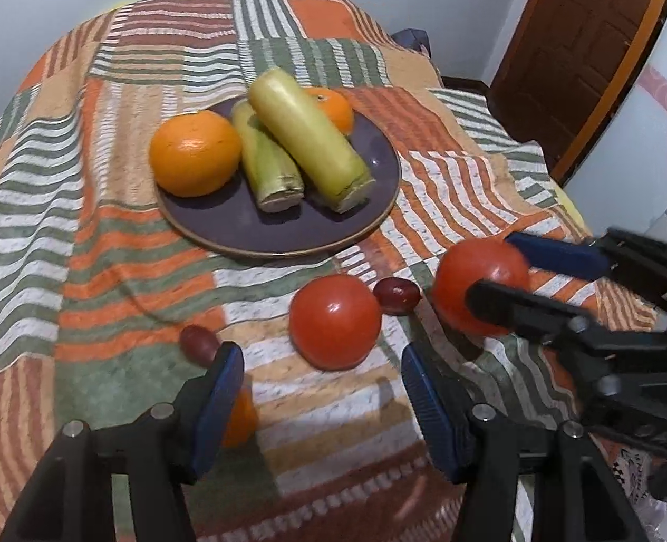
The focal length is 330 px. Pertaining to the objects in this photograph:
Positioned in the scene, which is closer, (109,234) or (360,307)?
(360,307)

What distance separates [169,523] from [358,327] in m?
0.112

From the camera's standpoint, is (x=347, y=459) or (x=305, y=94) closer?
(x=347, y=459)

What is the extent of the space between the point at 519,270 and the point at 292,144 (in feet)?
0.502

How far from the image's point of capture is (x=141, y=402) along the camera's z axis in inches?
5.32

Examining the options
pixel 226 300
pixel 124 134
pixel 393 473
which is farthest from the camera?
pixel 124 134

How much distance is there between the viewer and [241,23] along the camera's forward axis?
379 millimetres

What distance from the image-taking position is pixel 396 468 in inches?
4.94

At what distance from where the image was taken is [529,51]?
135.9 centimetres

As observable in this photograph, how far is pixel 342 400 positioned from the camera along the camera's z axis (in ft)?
0.483

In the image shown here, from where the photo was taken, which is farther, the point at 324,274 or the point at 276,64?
the point at 276,64

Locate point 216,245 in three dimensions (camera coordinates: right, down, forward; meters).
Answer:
(-0.069, -0.015, 0.184)

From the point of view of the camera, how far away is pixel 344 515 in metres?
0.112

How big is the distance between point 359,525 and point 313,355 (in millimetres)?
84

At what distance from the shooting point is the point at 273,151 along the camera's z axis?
201 millimetres

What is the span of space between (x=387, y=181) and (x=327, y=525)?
0.725 ft

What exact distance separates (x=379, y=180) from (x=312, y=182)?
0.170 feet

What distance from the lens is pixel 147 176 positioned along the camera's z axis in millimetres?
219

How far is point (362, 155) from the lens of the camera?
0.837 feet

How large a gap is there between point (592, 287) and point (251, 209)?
0.303 metres

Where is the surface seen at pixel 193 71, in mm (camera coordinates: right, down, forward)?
(-169, -243, 315)

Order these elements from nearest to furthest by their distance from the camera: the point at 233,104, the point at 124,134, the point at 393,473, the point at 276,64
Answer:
the point at 393,473 → the point at 124,134 → the point at 233,104 → the point at 276,64

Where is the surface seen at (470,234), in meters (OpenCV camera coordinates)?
(0.103, -0.027, 0.229)
